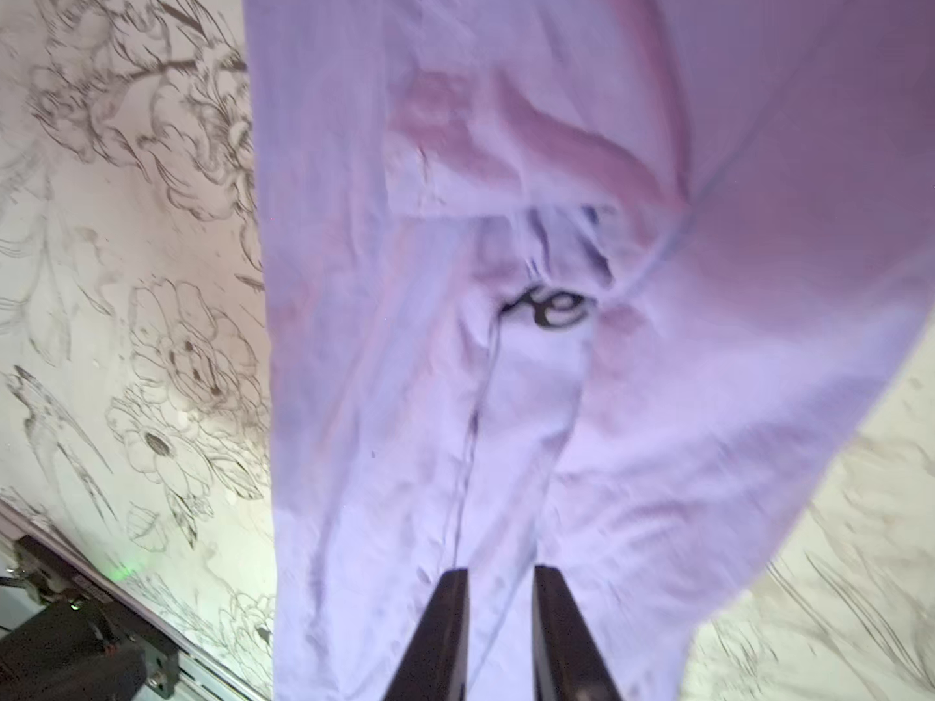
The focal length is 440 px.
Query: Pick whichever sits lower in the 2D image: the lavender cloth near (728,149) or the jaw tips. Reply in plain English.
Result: In the 2D image, the jaw tips appear lower than the lavender cloth near (728,149).
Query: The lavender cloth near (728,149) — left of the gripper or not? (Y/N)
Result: N.
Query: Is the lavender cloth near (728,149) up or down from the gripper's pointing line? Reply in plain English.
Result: In gripper coordinates, the vertical direction toward the lavender cloth near (728,149) is up.
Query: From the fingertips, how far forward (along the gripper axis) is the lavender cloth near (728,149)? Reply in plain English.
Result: Moving straight along its axis, the tool tip reaches the level of the lavender cloth near (728,149) after 8.6 cm.
